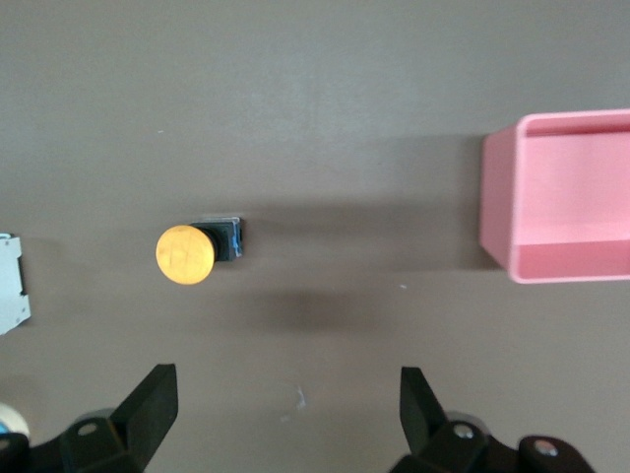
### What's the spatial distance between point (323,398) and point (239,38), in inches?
It's about 12 inches.

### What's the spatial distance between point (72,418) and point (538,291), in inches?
It's about 18 inches.

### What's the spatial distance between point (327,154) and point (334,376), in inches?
It's about 8 inches.

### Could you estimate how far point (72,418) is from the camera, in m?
0.36 metres from the camera.

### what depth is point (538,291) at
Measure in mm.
Maybe 329 millimetres.

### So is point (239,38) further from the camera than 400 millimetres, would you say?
No.

